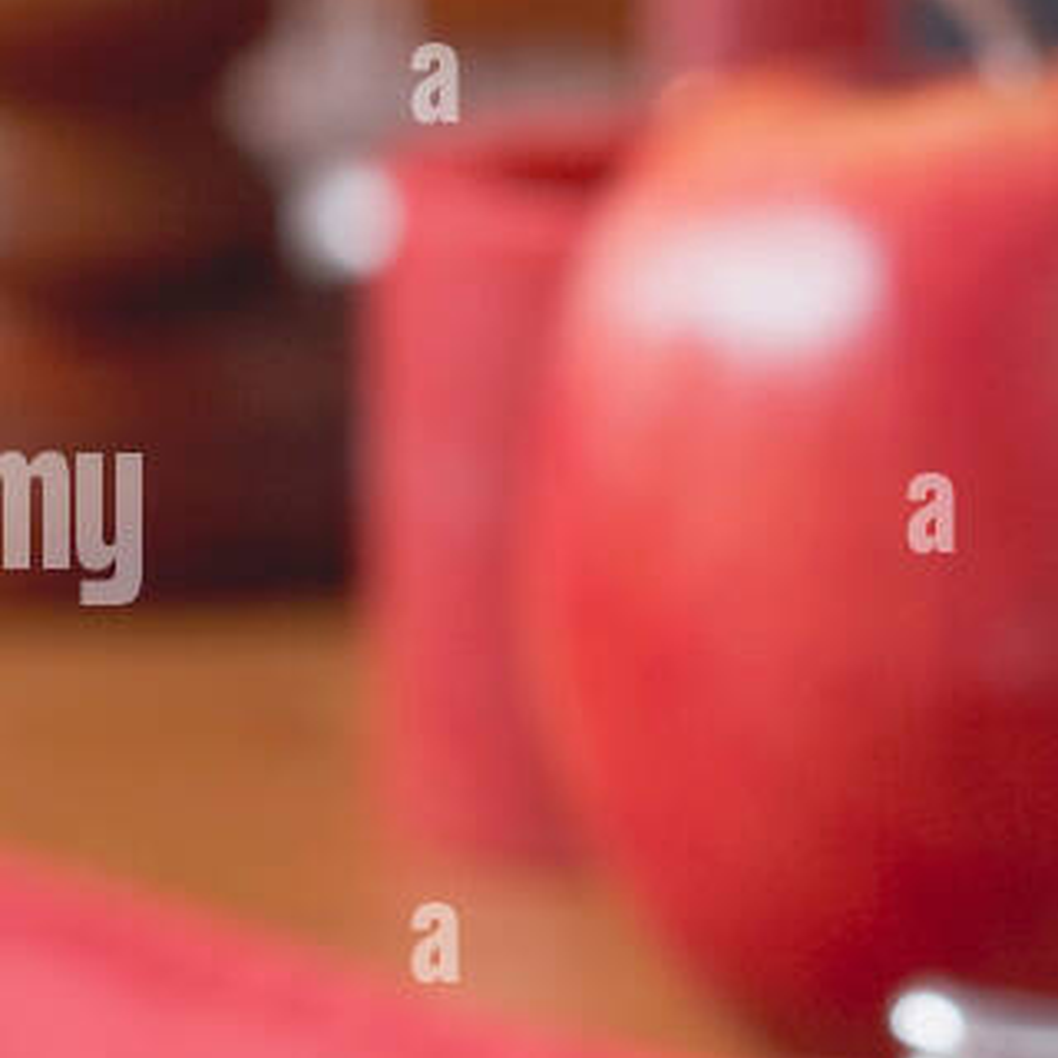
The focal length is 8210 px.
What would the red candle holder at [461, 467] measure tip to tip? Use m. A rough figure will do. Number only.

0.08

